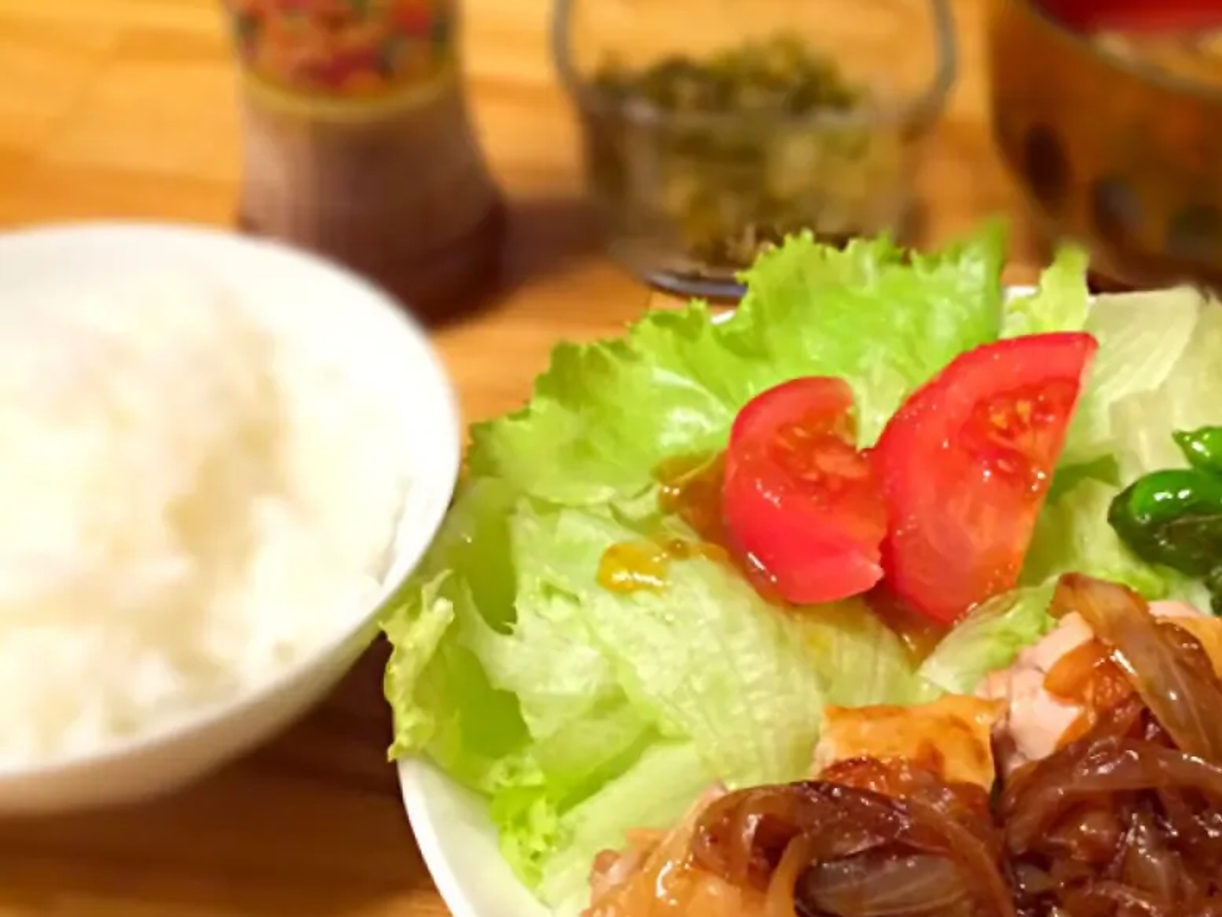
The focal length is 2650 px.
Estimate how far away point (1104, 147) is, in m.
0.538
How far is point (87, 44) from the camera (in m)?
0.685
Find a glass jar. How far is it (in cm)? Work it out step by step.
Position in the image: (749, 92)
Endpoints: (581, 125), (950, 47)
Size in the image = √((950 − 581)² + (125 − 47)²) = 377 px
True size ≈ 8.8 cm
Depth = focal length × true size / size in the image = 2650 × 8.8 / 377 = 61.9 cm
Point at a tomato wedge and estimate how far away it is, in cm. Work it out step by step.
Position in the image: (975, 467)
Endpoints: (912, 607), (1037, 335)
Size in the image = √((1037 − 912)² + (607 − 335)²) = 299 px
True size ≈ 5.4 cm
Depth = focal length × true size / size in the image = 2650 × 5.4 / 299 = 47.9 cm
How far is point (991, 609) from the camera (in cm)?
47.7
